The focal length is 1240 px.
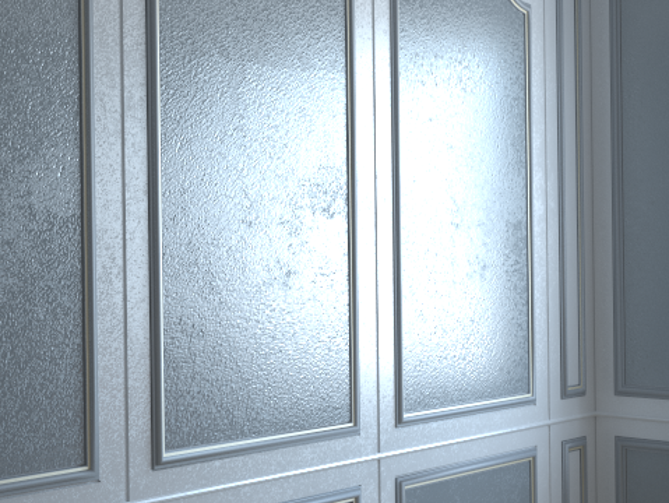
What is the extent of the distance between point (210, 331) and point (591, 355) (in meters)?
2.05

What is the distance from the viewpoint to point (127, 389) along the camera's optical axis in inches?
123

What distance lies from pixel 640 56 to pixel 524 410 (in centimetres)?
140

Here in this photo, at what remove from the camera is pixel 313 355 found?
3.67 meters

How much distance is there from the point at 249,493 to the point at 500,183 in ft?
5.15

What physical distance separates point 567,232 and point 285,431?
5.51 feet

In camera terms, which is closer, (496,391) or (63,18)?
(63,18)

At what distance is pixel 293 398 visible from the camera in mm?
3602

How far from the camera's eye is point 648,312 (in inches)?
188

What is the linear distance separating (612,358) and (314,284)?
166 cm

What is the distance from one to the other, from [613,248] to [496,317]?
2.34 feet

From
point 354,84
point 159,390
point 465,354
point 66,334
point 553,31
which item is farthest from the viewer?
point 553,31

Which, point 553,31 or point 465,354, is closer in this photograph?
point 465,354

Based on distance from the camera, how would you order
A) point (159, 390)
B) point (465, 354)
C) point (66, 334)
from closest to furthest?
point (66, 334)
point (159, 390)
point (465, 354)

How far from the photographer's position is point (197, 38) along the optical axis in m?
3.32

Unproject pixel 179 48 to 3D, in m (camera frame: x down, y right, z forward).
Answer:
(-0.54, -0.41, 3.27)

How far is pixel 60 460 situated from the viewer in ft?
9.68

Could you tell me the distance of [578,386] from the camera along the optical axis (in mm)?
4825

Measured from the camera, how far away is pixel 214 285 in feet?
11.0

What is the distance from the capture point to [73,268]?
2.99m

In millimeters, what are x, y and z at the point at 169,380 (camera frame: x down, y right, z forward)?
(340, -432, 3229)

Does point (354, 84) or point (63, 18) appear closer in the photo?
point (63, 18)

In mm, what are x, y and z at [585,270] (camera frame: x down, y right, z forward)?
(72, 952, 4880)
